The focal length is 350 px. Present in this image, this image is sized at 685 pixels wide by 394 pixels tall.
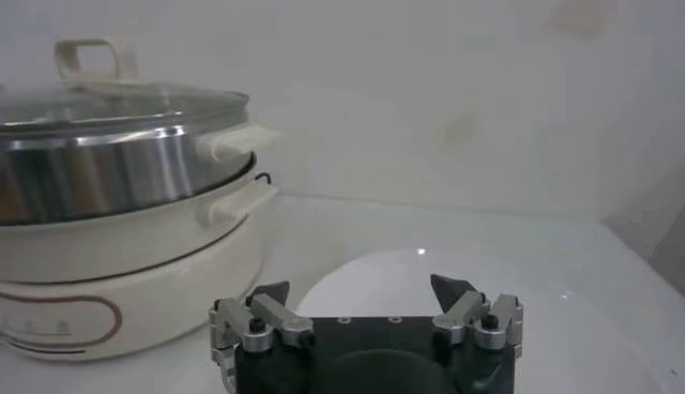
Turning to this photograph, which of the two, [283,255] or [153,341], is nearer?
[153,341]

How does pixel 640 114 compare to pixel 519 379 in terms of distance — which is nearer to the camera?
pixel 519 379

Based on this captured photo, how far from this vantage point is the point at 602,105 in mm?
540

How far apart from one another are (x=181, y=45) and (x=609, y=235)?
82.2cm

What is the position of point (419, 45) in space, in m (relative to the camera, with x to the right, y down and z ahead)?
(0.117, -0.251, 0.559)

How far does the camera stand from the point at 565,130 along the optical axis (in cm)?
56.5

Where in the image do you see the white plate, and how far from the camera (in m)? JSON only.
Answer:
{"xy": [551, 332], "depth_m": 0.362}

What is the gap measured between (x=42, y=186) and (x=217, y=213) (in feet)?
0.408

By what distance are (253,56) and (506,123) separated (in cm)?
45.2

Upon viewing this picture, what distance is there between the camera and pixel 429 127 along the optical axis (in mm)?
607

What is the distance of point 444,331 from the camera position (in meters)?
0.146

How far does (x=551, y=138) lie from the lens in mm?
575

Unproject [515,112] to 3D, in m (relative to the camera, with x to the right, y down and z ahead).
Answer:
(0.277, -0.147, 0.570)

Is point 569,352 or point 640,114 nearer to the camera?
point 569,352

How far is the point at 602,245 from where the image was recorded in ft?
1.758

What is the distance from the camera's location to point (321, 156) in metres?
0.670

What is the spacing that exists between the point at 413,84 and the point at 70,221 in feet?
1.641

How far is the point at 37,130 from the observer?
24.0 cm
